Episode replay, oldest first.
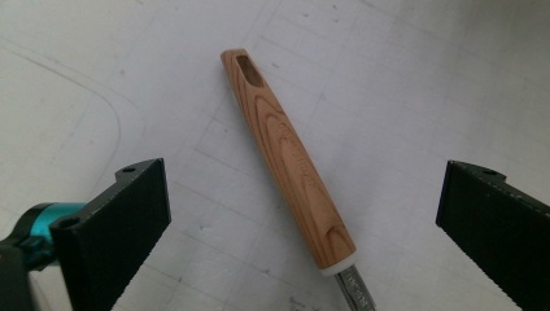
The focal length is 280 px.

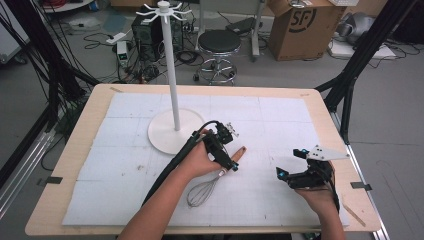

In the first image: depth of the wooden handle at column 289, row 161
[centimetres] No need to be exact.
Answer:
13 centimetres
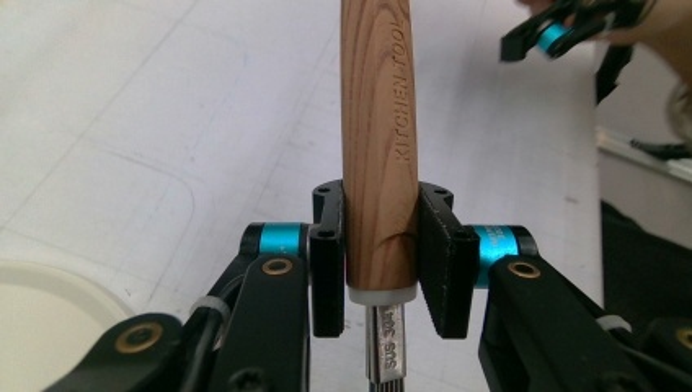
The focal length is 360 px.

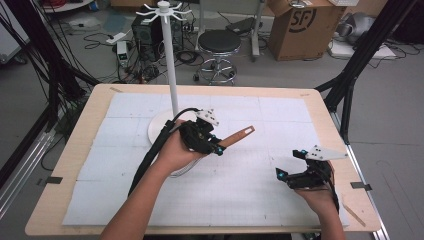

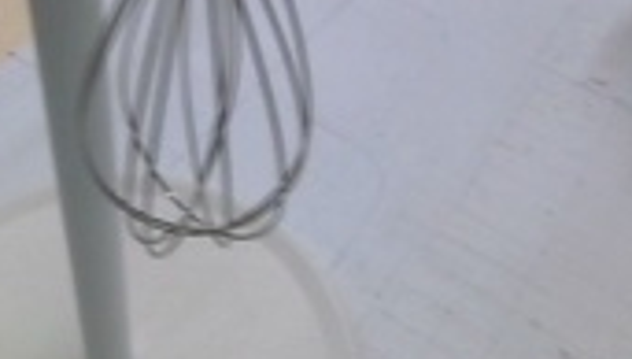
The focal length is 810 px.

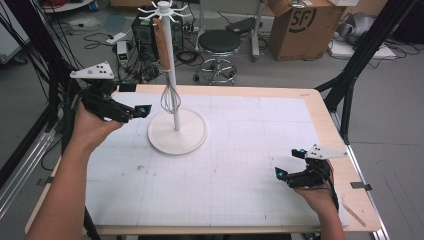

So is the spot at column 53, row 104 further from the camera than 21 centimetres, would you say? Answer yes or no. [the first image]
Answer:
No
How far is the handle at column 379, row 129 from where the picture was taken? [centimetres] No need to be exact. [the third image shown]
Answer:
8 centimetres
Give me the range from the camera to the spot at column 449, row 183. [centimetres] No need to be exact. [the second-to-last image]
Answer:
45 centimetres
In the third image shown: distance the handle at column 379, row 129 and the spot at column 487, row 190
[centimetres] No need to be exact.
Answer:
22 centimetres
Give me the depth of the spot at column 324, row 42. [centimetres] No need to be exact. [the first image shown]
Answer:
17 centimetres
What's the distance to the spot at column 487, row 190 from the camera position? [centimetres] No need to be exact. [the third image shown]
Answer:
27 centimetres
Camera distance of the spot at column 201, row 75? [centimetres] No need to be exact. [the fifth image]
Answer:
47 centimetres
